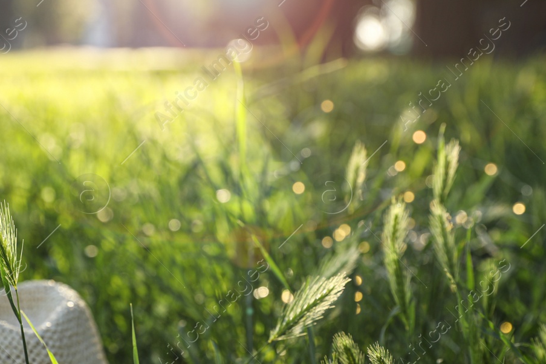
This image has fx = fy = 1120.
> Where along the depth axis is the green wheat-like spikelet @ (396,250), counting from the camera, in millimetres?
621
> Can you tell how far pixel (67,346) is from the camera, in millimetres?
751
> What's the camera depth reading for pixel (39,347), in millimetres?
744
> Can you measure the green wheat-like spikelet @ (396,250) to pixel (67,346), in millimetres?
245
